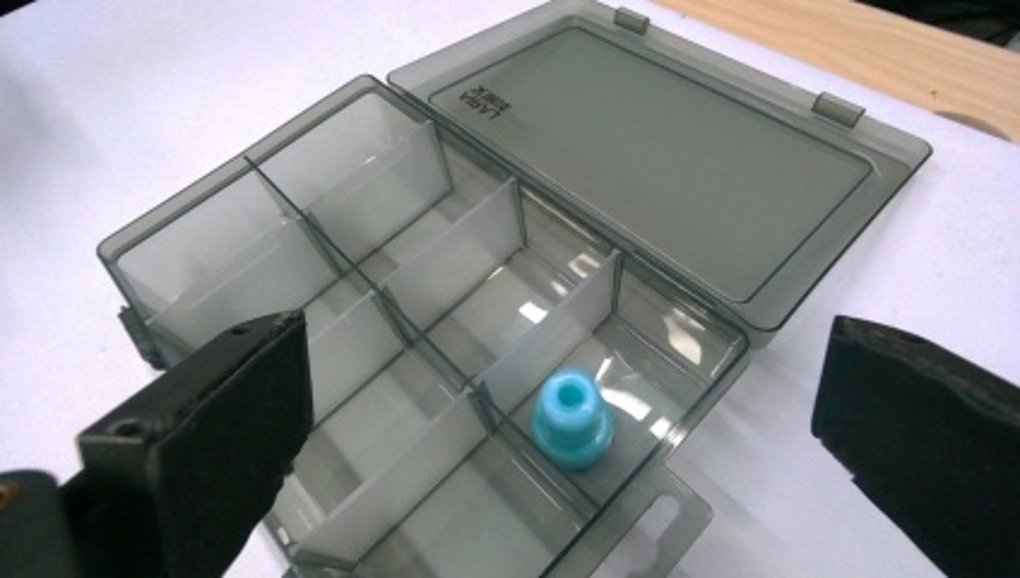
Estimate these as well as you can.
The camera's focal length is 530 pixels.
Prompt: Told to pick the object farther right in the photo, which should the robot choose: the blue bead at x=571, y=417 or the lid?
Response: The lid.

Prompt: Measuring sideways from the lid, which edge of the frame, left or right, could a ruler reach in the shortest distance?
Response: Right.

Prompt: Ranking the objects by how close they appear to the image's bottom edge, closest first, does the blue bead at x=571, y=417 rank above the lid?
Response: Yes.

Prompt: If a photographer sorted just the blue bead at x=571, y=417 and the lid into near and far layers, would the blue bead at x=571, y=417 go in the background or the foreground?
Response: The foreground.

